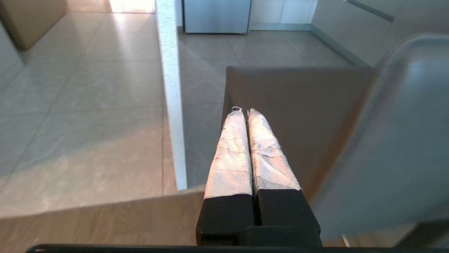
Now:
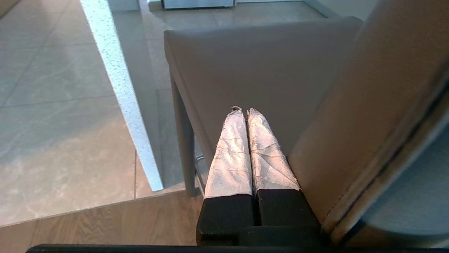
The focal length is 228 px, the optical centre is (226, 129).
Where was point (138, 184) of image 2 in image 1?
[165, 184]
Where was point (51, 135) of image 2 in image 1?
[89, 138]
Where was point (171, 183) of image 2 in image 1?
[193, 184]
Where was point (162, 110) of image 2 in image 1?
[185, 122]
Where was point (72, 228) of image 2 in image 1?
[110, 216]
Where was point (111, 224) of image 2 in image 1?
[144, 215]
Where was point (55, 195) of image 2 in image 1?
[96, 189]
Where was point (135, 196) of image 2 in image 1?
[163, 194]
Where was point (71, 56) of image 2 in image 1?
[104, 71]
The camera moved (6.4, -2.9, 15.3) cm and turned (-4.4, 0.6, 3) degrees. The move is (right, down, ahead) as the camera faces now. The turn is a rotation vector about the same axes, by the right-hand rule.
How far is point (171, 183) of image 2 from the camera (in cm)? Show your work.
In image 1: (193, 184)
Lens distortion: small
Corrected for the turn = (193, 184) rotated by (4.4, -0.6, -3) degrees = (194, 168)
Shift in x = 194 - 171 = 23 px
Pixels from centre = 194 - 226 = -32 px
Depth = (focal length * move right - pixels from centre * move ahead) / shift = (228 * 6.4 - (-32) * 15.3) / 23 = (1459.2 - (-489.6)) / 23 = 1948.8 / 23 = 84.7 cm
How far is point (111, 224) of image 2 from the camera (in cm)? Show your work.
In image 1: (144, 215)
Lens distortion: small
Corrected for the turn = (144, 215) rotated by (4.4, -0.6, -3) degrees = (148, 200)
Shift in x = 148 - 111 = 37 px
Pixels from centre = 148 - 226 = -78 px
Depth = (focal length * move right - pixels from centre * move ahead) / shift = (228 * 6.4 - (-78) * 15.3) / 37 = (1459.2 - (-1193.4)) / 37 = 2652.6 / 37 = 71.7 cm
